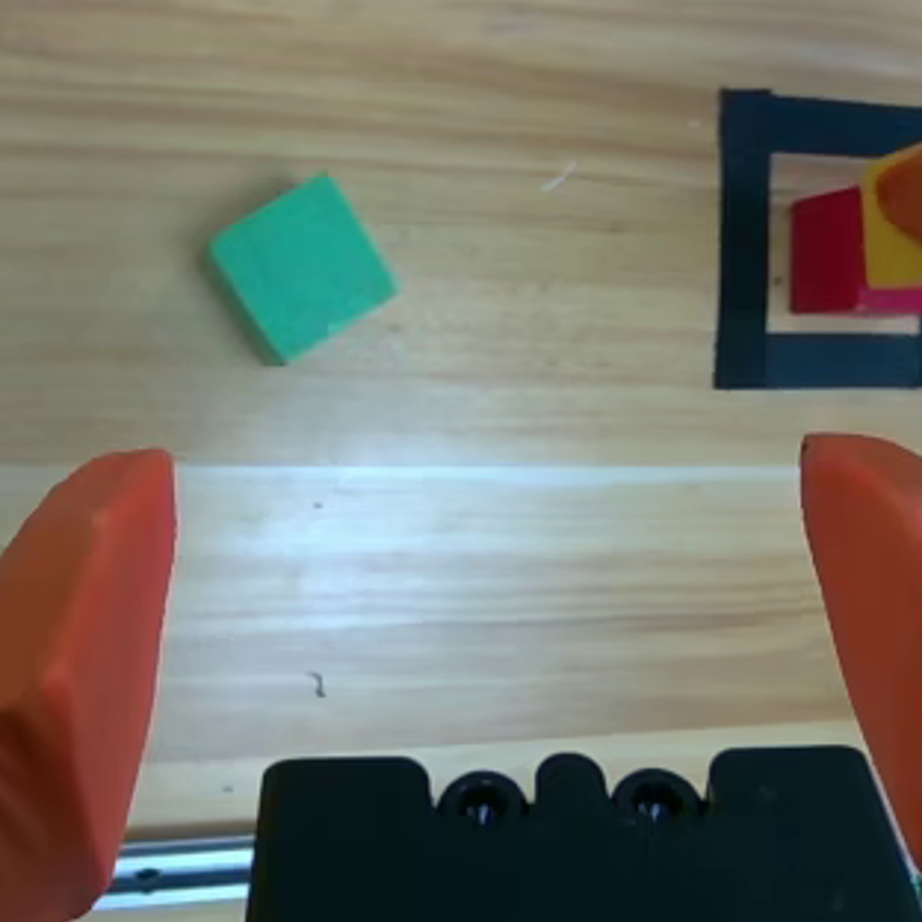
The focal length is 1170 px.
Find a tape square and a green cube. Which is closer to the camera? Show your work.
Tape square: pixel (749, 267), depth ≈ 40.3 cm
Green cube: pixel (299, 267), depth ≈ 32.2 cm
Comparison: 32.2 < 40.3
Answer: green cube
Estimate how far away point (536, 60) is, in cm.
38.1
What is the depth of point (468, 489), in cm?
37.9
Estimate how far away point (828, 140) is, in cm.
40.9
